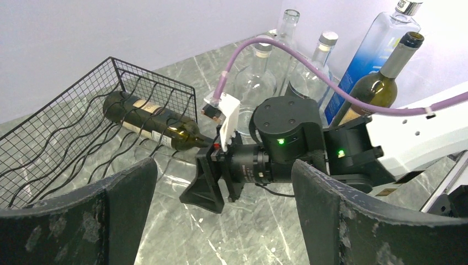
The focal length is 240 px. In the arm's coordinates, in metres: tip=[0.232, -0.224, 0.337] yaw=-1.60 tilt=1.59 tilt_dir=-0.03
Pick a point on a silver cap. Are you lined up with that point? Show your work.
Silver cap: at (329, 37)
Where the gripper would land if lowered vertically: below the picture
Offset right in the picture ~ 0.195 m
Offset up in the picture ~ 0.350 m
Picture right, in the arm's axes = (cos(yaw), sin(yaw)) = (cos(-1.60), sin(-1.60)) = (-0.029, -1.000)
Picture up, in the arm's axes = (-sin(yaw), cos(yaw)) = (1.000, -0.029)
Move = offset right * picture right + offset up * picture up = 0.195 * (-0.029, -1.000) + 0.350 * (1.000, -0.029) = (0.344, -0.205) m
Goal = tip + move = (0.232, -0.224) + (0.344, -0.205) = (0.576, -0.429) m
Distance to move = sqrt(0.344**2 + (-0.205)**2) = 0.400 m
Lined up (within 0.02 m)? 0.400 >= 0.02, so no
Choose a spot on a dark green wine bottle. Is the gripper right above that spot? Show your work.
Dark green wine bottle: at (374, 90)
Where the gripper would land if lowered vertically: below the picture
Offset right in the picture ~ 0.269 m
Offset up in the picture ~ 0.249 m
Picture right, in the arm's axes = (cos(yaw), sin(yaw)) = (cos(-1.60), sin(-1.60)) = (-0.029, -1.000)
Picture up, in the arm's axes = (-sin(yaw), cos(yaw)) = (1.000, -0.029)
Move = offset right * picture right + offset up * picture up = 0.269 * (-0.029, -1.000) + 0.249 * (1.000, -0.029) = (0.241, -0.276) m
Goal = tip + move = (0.232, -0.224) + (0.241, -0.276) = (0.473, -0.500) m
Distance to move = sqrt(0.241**2 + (-0.276)**2) = 0.366 m
Lined up (within 0.02 m)? 0.366 >= 0.02, so no
